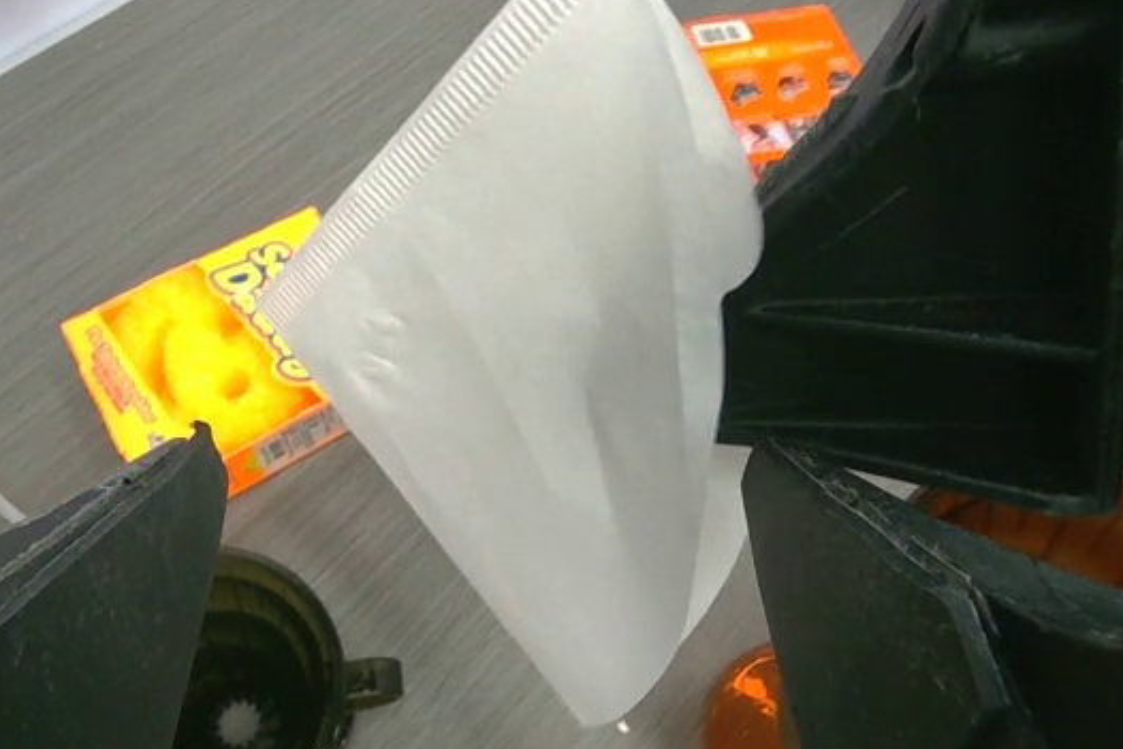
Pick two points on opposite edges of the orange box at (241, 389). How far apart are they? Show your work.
Real span: about 11.0 cm
Edge pixels: (186, 265), (277, 469)
Span in pixels = sqrt((277 - 186)^2 + (469 - 265)^2) = 223 px
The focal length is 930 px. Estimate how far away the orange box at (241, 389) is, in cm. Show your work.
Depth = focal length * real span / span in pixels = 930 * 11.0 / 223 = 45.9 cm
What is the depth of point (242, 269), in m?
0.45
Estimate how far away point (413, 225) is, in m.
0.16
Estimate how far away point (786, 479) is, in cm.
13.0
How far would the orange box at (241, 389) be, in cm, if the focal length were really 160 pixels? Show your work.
Depth = focal length * real span / span in pixels = 160 * 11.0 / 223 = 7.9 cm
